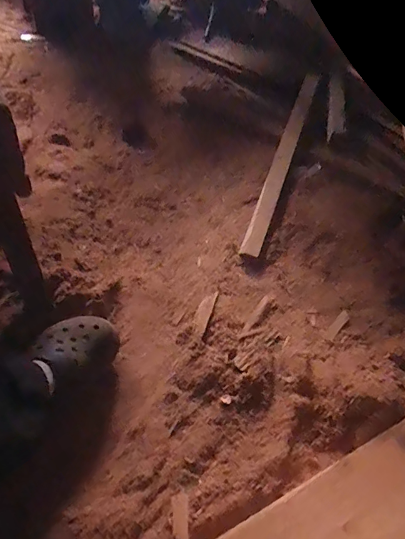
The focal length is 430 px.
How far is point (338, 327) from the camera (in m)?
0.728
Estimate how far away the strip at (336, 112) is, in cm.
112.8
